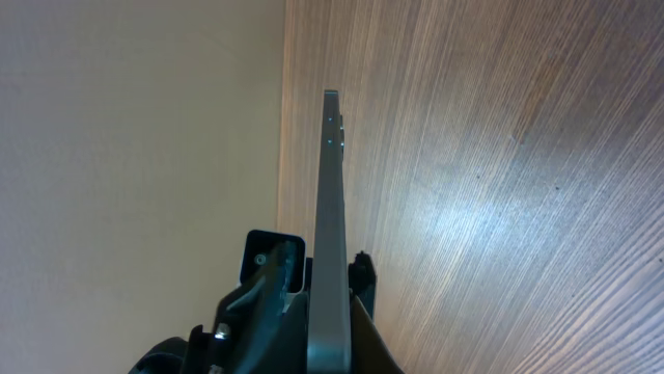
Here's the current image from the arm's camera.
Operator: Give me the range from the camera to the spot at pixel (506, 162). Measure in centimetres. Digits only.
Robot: 37.1
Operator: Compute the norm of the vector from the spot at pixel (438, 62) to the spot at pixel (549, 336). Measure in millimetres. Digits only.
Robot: 353
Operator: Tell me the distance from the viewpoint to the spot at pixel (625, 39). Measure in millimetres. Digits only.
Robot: 273
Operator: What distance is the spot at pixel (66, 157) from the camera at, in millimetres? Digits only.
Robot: 398
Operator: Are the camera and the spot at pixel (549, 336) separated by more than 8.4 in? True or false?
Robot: True
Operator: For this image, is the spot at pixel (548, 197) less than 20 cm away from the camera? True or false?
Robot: False
